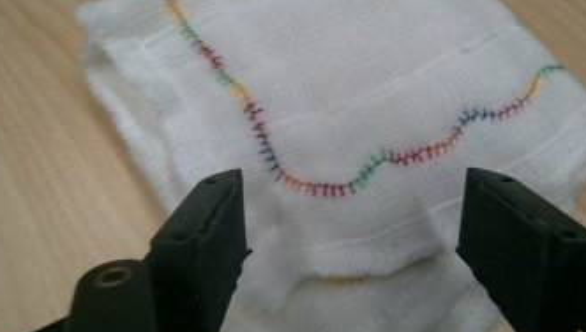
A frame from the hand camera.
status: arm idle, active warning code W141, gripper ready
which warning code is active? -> Warning code W141
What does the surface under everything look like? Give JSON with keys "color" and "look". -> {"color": "light brown", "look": "wood grain"}
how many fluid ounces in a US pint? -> There are 16 US fluid ounces in a US pint.
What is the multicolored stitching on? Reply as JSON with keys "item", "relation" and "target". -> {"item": "multicolored stitching", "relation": "on", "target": "white cloth"}
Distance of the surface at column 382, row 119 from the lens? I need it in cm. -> about 12.4 cm
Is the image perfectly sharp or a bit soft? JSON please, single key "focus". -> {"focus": "a bit soft"}
